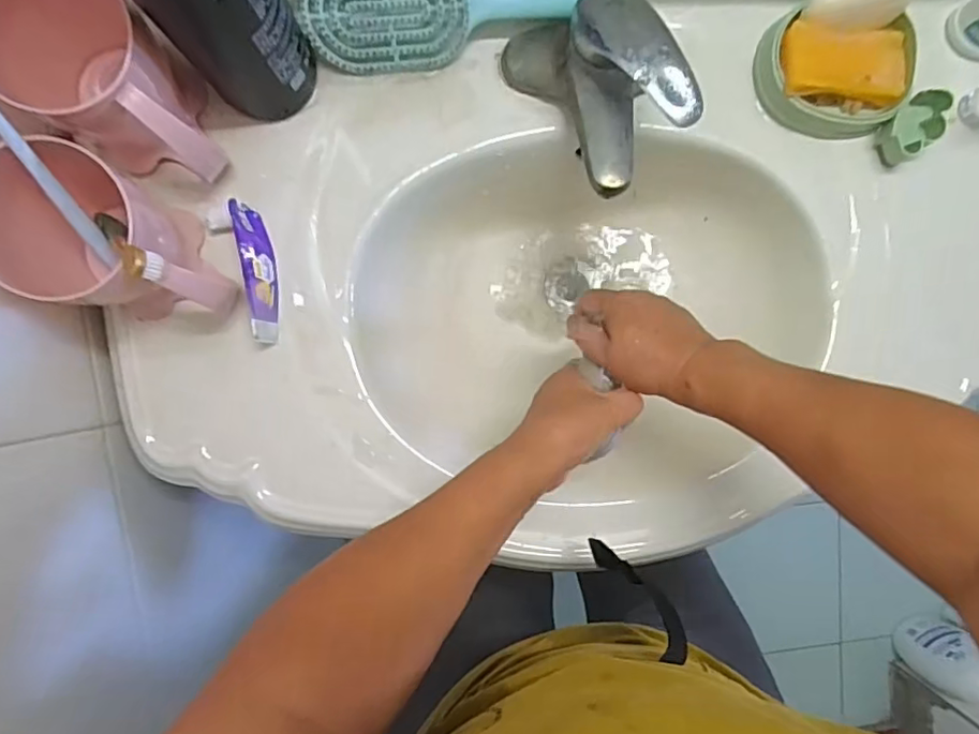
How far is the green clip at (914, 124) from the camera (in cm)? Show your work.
Opposite edges: (878, 156), (953, 95)
Actual span ≈ 8.1 cm
Span in the image = √((953 − 878)² + (156 − 95)²) = 97 px
Focal length ≈ 630 px
Depth = focal length × actual span ÷ span in the image = 630 × 8.1 ÷ 97 = 52.6 cm
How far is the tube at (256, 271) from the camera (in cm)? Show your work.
Opposite edges: (245, 204), (273, 344)
Actual span ≈ 10.7 cm
Span in the image = √((273 − 245)² + (344 − 204)²) = 143 px
Depth = focal length × actual span ÷ span in the image = 630 × 10.7 ÷ 143 = 47.1 cm
